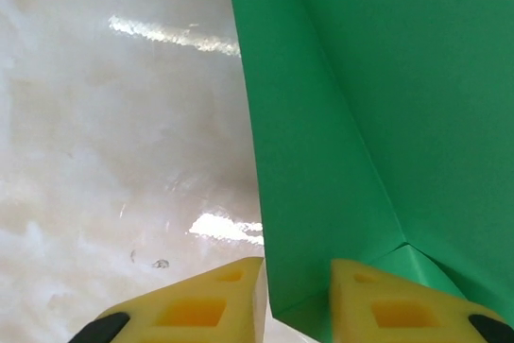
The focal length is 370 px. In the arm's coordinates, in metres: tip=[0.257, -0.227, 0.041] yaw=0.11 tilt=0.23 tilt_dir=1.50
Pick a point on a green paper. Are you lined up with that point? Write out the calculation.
Green paper: pixel (422, 47)
Spot straight below the gripper: (297, 253)
Offset right in the image ≈ 0.037 m
Offset up in the image ≈ 0.056 m
Image right, in the arm's axes = (cos(yaw), sin(yaw)) = (cos(0.11), sin(0.11)) = (0.994, 0.110)
Image up, in the arm's axes = (-sin(yaw), cos(yaw)) = (-0.110, 0.994)
Move = offset right × image right + offset up × image up = 0.037 × (0.994, 0.110) + 0.056 × (-0.110, 0.994) = (0.031, 0.060) m
Goal = tip + move = (0.257, -0.227) + (0.031, 0.060) = (0.288, -0.167) m
Length of the move = √(0.031² + 0.060²) = 0.068 m
Lined up (within 0.02 m)? 0.068 ≥ 0.02, so no
